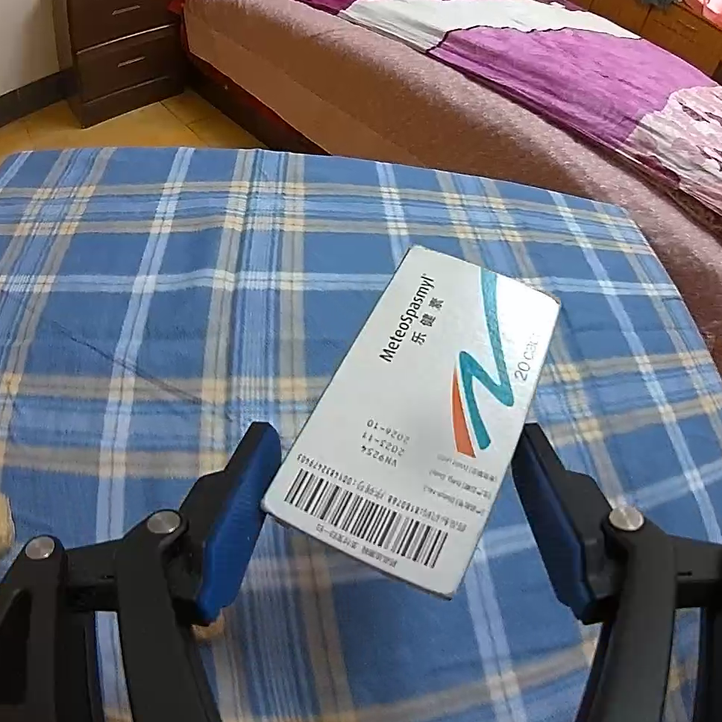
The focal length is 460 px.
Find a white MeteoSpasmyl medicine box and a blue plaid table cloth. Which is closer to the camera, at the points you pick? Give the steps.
White MeteoSpasmyl medicine box: at (395, 467), depth ≈ 10.1 cm
Blue plaid table cloth: at (101, 326), depth ≈ 20.2 cm
Compare the depths: 10.1 < 20.2
Answer: white MeteoSpasmyl medicine box
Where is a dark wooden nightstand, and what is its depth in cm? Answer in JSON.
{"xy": [117, 30], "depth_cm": 104.5}
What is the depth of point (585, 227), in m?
0.36
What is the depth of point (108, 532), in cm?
14.4
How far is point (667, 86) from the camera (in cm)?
103.6
